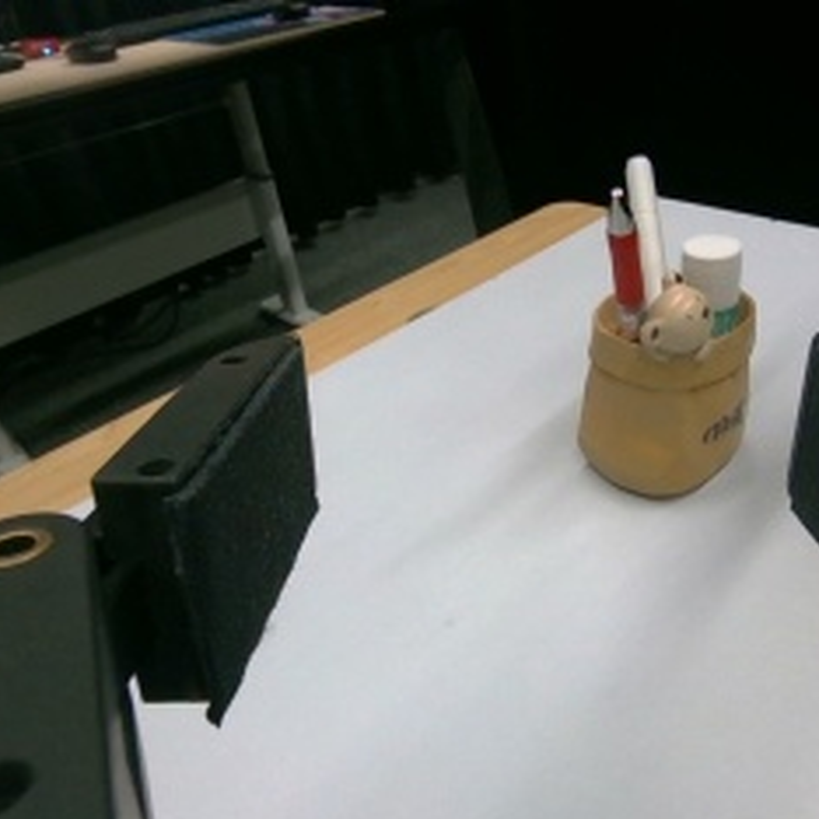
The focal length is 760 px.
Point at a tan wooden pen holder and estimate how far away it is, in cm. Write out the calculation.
Location: (663, 421)
Opposite edges: (587, 384), (747, 400)
Span in pixels = √((747 − 587)² + (400 − 384)²) = 161 px
Actual span ≈ 7.3 cm
Distance from the camera = focal length × actual span / span in pixels = 760 × 7.3 / 161 = 34.5 cm
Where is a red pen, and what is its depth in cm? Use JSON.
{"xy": [621, 222], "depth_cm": 27.5}
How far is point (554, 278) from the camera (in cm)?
56.9
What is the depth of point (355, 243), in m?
2.49
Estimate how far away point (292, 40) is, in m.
1.24
